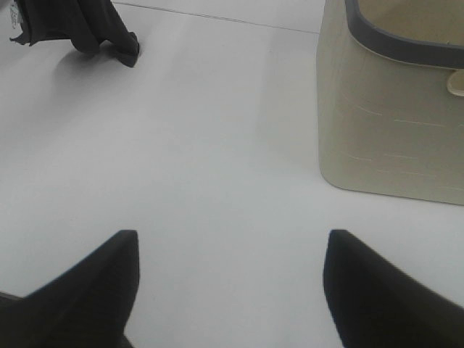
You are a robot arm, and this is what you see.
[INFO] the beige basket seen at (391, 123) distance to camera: 343 millimeters
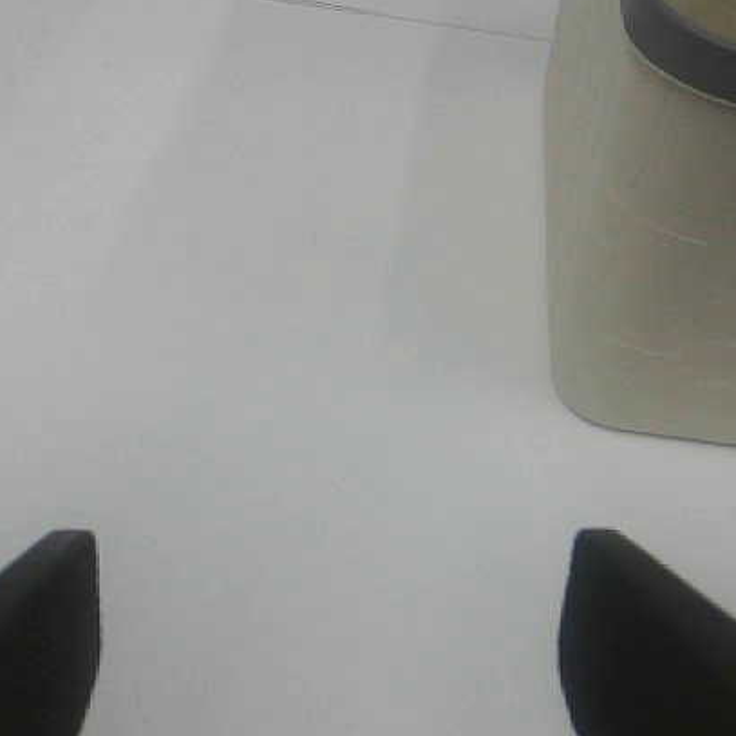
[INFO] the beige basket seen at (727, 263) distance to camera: 342 millimeters
